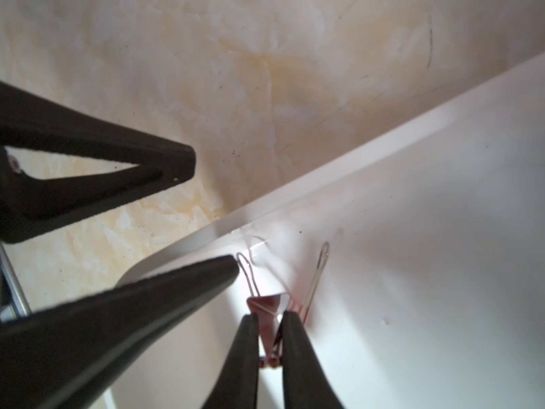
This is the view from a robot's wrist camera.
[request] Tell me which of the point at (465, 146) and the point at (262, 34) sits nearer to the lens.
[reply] The point at (465, 146)
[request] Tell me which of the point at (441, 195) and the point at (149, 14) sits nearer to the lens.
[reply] The point at (441, 195)
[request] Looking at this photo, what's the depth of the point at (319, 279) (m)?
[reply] 0.137 m
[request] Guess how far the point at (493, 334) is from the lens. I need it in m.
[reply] 0.115 m
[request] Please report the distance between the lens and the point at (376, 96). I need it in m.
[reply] 0.125 m
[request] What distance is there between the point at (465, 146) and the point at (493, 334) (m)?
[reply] 0.087 m
